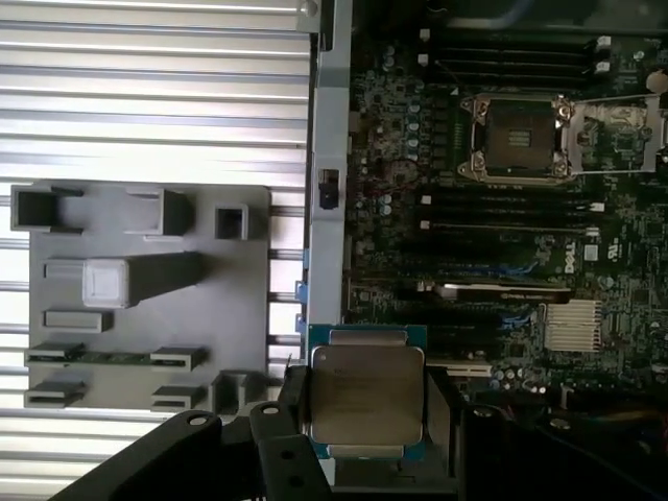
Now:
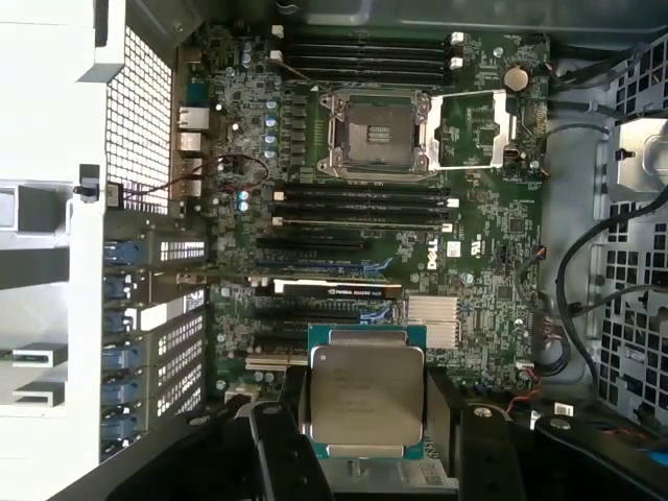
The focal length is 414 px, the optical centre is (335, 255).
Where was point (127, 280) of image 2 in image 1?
hidden
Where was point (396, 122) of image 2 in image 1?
[536, 127]
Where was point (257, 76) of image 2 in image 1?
[397, 80]
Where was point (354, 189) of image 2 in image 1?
[494, 193]
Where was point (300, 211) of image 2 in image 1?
[439, 214]
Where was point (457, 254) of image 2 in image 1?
[594, 257]
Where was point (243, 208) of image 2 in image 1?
[387, 211]
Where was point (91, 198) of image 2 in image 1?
[332, 204]
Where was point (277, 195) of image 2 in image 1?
[424, 199]
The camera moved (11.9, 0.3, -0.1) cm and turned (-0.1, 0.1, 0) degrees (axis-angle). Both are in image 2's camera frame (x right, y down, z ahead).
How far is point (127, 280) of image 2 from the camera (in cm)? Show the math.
In image 1: hidden, so can't triangulate
Estimated depth: about 24.4 cm
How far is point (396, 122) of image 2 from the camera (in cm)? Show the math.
In image 1: (536, 127)
Lens distortion: small
Corrected for the turn = (536, 127) rotated by (0.1, -0.1, 0) degrees = (535, 126)
Disparity in x = 535 - 396 = 139 px
Pixels from centre = 535 - 335 = 200 px
Depth = (focal length * move right - pixels from centre * move ahead) / disparity = (414 * 11.9 - 200 * (-0.1)) / 139 = (4926.6 - (-20)) / 139 = 4946.6 / 139 = 35.6 cm
